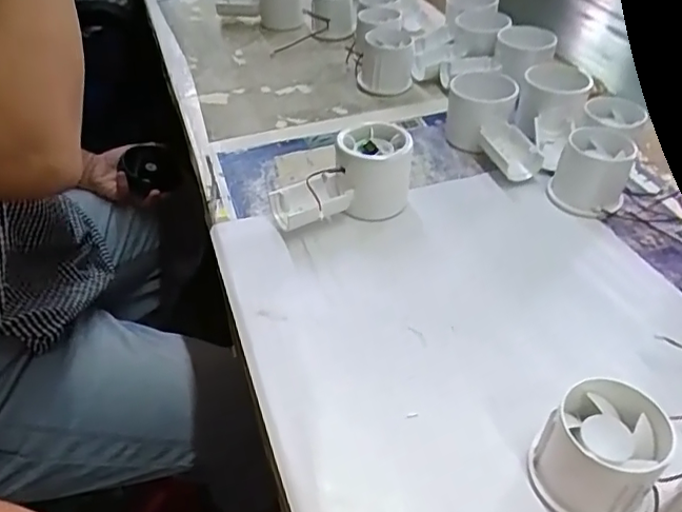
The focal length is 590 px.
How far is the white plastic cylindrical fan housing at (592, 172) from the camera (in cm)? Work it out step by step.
Edges: (605, 127), (578, 215)
Actual size ≈ 7.4 cm
Size in the image = √((605 − 578)² + (215 − 127)²) = 92 px
Depth = focal length × actual size ÷ size in the image = 590 × 7.4 ÷ 92 = 47.5 cm
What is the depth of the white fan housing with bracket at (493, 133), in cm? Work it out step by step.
Edges: (507, 75), (507, 179)
Actual size ≈ 9.1 cm
Size in the image = 179 − 75 = 104 px
Depth = focal length × actual size ÷ size in the image = 590 × 9.1 ÷ 104 = 51.6 cm
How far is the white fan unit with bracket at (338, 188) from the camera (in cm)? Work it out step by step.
Edges: (269, 193), (410, 176)
Actual size ≈ 10.9 cm
Size in the image = √((410 − 269)² + (193 − 176)²) = 142 px
Depth = focal length × actual size ÷ size in the image = 590 × 10.9 ÷ 142 = 45.3 cm
